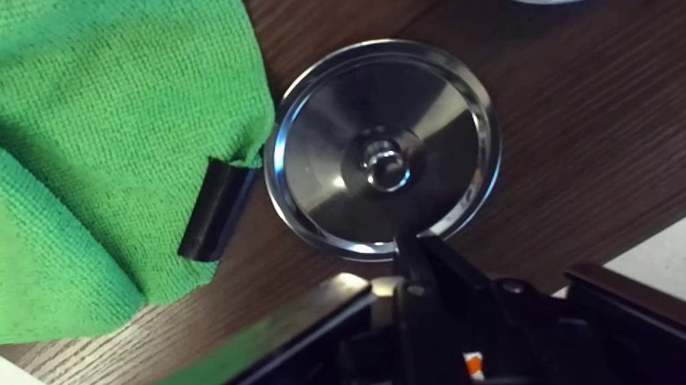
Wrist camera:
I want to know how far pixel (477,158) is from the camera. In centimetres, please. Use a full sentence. The distance between the camera and pixel (477,158) comes out to 21.0cm.
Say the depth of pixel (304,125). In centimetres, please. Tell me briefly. The z-distance from the camera to pixel (304,125) is 20.0cm.
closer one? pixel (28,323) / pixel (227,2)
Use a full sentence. Weighing pixel (28,323) against pixel (227,2) for camera distance, the nearer is pixel (227,2).
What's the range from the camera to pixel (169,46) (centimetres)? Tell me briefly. The camera is separated from pixel (169,46) by 18.2cm.
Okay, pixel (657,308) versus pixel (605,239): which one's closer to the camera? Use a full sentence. Of pixel (605,239) and pixel (657,308), the one nearer the lens is pixel (657,308).
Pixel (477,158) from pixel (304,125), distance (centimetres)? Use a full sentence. In the real scene, pixel (477,158) and pixel (304,125) are separated by 7.4cm, point to point.
